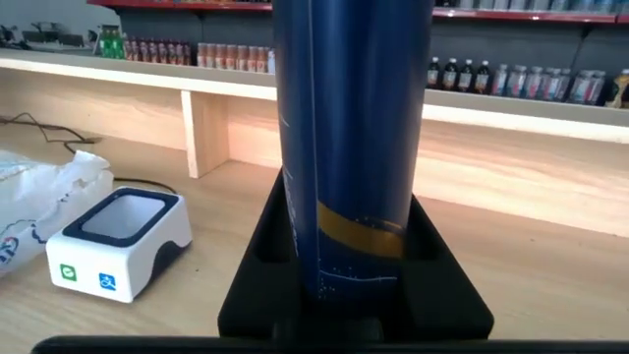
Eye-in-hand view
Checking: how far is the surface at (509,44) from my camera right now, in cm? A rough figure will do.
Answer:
177 centimeters
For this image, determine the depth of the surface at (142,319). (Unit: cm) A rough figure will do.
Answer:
27 centimeters
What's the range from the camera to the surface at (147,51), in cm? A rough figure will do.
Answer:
222 centimeters
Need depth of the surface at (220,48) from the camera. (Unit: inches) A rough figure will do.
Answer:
84 inches
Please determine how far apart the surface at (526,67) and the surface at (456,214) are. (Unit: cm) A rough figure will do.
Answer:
160 centimeters
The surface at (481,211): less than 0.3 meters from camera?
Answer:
No
